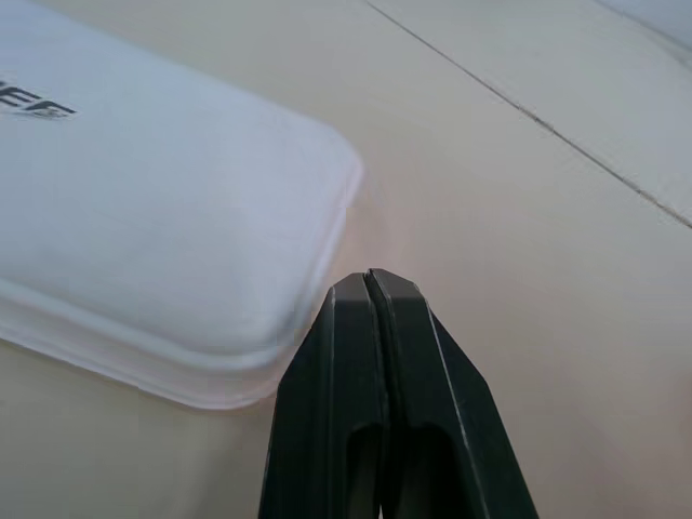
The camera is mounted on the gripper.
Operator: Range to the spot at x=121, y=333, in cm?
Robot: Around 8.5 cm
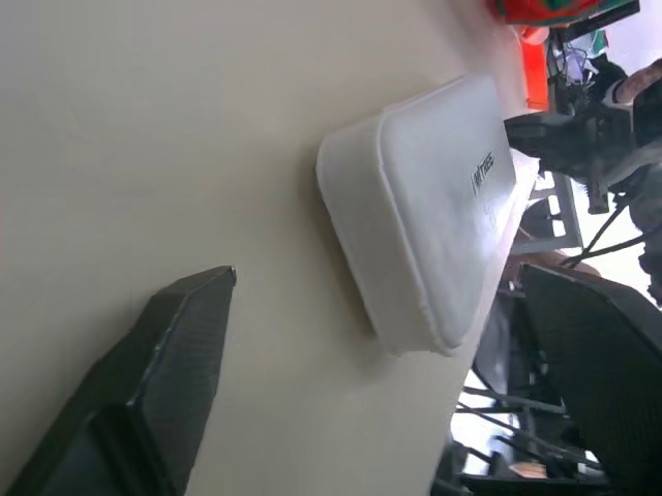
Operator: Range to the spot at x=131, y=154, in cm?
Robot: Around 8.4 cm
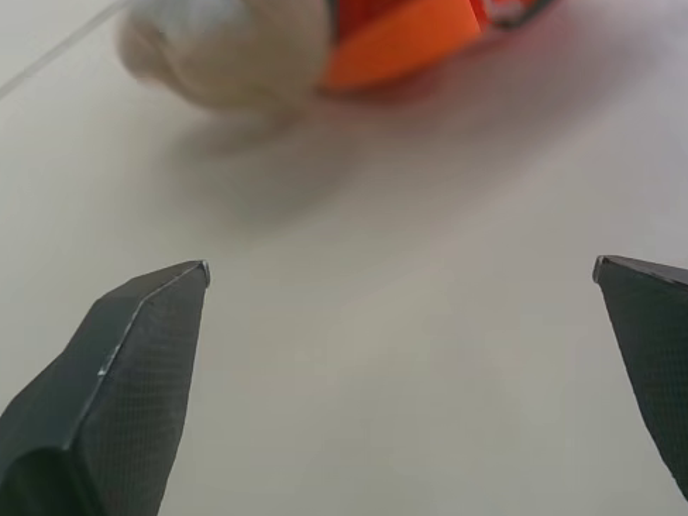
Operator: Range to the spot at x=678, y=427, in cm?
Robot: Around 7.8 cm
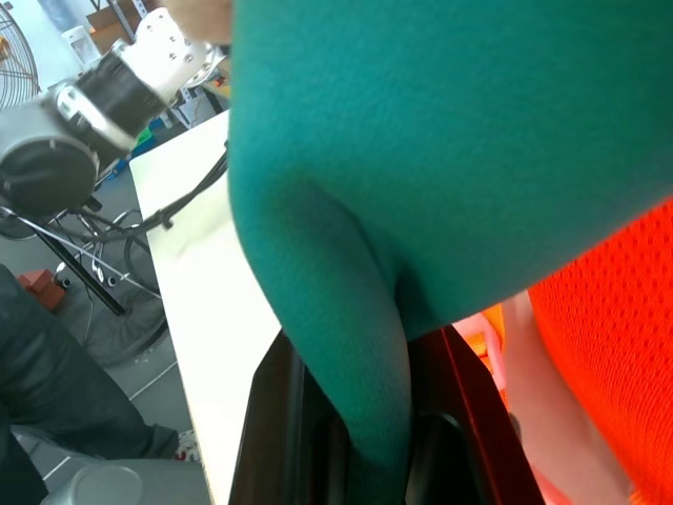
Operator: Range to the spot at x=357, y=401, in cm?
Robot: Around 5.6 cm
